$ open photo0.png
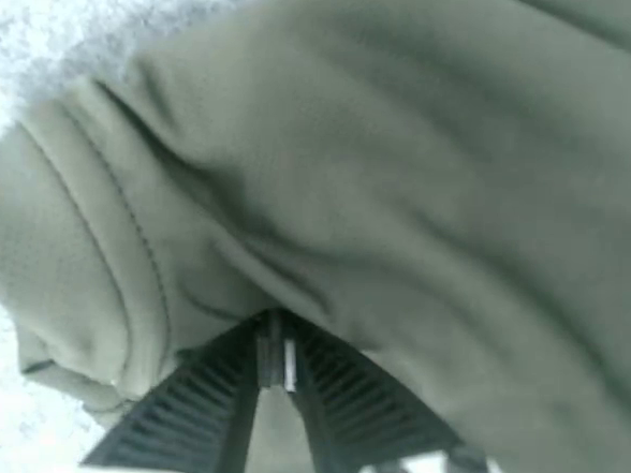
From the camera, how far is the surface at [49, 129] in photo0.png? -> 123 mm
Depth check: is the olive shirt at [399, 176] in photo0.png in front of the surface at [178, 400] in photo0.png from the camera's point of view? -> No
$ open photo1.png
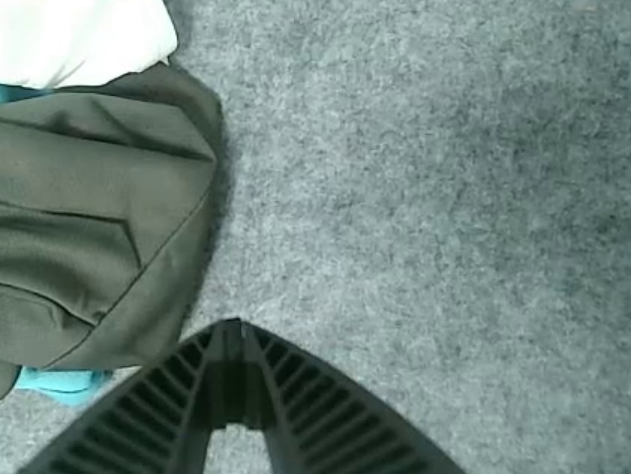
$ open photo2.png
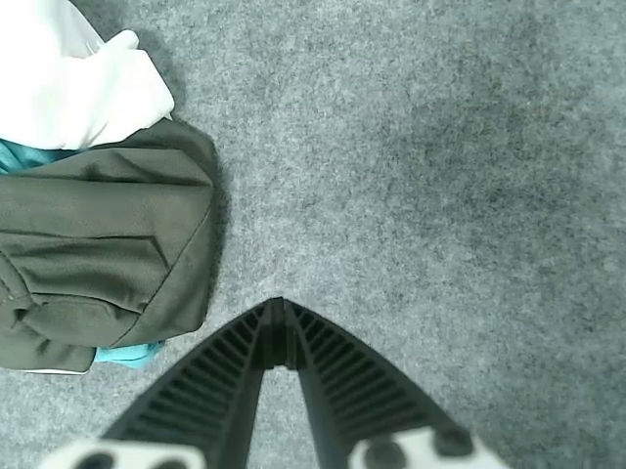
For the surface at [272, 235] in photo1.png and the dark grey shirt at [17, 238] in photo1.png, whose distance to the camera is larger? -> The surface at [272, 235] in photo1.png
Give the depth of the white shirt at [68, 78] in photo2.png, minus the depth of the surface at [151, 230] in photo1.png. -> -33 mm
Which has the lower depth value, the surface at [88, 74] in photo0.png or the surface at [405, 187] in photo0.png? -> The surface at [88, 74] in photo0.png
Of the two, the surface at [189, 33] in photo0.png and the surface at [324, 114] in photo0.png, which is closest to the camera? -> The surface at [189, 33] in photo0.png
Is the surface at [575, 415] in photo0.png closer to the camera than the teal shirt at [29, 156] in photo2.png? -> Yes
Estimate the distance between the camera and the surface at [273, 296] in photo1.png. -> 248 mm
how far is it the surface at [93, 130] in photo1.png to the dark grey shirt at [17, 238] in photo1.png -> 43 mm
